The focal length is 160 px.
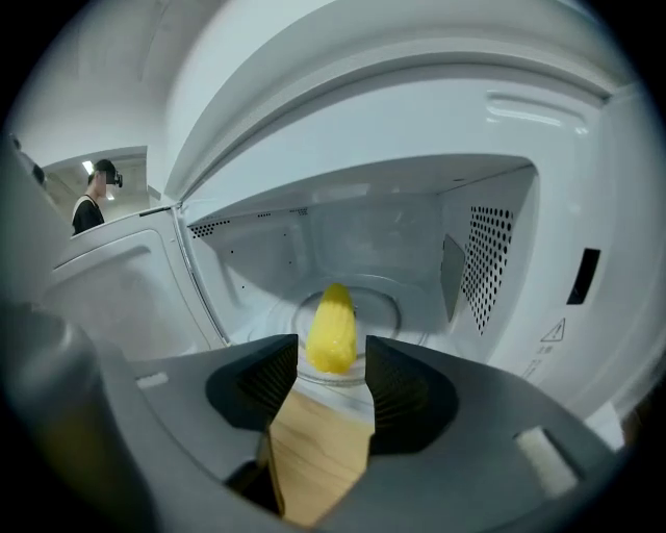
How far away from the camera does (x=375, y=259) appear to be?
0.330 metres

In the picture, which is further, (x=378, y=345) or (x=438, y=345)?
(x=438, y=345)

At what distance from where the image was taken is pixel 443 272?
0.633ft

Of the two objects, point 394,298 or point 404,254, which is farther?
point 404,254

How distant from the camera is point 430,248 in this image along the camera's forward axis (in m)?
0.266

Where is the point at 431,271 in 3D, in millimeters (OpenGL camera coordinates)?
(191, -14, -275)

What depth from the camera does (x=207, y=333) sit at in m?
0.189

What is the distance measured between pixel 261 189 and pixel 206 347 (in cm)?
25.2

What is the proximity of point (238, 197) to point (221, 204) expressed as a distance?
26 mm

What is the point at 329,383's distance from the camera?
5.66 inches

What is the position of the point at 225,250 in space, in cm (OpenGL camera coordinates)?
(-17.2, 2.2, -22.3)

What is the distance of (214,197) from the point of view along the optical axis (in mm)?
96

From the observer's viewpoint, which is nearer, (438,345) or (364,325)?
(438,345)

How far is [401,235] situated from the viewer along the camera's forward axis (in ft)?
0.943

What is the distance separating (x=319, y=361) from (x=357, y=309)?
133 millimetres

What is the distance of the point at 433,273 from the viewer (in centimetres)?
27.2

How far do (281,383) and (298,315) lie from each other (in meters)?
0.185

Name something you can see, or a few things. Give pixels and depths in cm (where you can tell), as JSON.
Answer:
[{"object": "corn", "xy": [334, 327], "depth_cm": 15.4}, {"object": "glass plate", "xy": [387, 309]}]
